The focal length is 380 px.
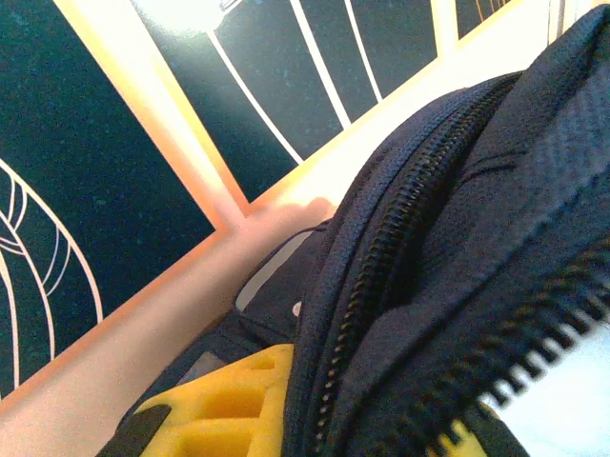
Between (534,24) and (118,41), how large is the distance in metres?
0.596

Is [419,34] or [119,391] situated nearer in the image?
[119,391]

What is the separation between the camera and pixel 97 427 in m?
0.367

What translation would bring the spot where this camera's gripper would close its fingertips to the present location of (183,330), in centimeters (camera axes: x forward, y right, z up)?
(29.8, -12.6, -7.1)

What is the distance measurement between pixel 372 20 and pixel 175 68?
8.56 inches

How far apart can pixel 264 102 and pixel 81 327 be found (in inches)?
10.24

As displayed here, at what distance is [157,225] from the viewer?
33.6 cm

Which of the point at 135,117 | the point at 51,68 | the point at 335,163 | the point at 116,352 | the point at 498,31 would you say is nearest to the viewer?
the point at 51,68

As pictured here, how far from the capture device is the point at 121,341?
35.4cm

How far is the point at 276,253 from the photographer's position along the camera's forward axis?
395 millimetres

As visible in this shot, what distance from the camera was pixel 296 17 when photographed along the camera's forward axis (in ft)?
1.120

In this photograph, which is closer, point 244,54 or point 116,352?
point 244,54

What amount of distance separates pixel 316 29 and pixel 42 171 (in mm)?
266

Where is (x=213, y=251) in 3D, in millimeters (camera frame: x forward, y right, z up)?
(380, -91, -21)

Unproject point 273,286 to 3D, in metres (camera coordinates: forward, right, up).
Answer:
(0.344, -0.027, -0.051)

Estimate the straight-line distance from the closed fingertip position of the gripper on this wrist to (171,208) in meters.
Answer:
0.277

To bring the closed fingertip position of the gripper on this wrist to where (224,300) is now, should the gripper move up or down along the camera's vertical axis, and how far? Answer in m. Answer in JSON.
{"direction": "down", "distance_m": 0.042}

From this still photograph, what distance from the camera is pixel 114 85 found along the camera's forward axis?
277 mm

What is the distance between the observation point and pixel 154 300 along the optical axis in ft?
1.182

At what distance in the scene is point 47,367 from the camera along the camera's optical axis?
1.055 feet

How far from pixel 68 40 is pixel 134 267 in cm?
18.3

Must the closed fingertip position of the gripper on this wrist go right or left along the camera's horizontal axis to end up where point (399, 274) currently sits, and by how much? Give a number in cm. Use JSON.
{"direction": "right", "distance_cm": 1.7}

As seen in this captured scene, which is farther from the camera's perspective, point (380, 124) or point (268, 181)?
point (380, 124)

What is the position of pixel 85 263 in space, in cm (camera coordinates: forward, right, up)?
(31.1, -18.1, -2.7)

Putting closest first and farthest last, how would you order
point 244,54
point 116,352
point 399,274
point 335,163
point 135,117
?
point 399,274 < point 135,117 < point 244,54 < point 116,352 < point 335,163

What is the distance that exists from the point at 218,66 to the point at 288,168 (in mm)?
123

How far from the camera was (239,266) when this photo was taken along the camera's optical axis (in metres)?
0.405
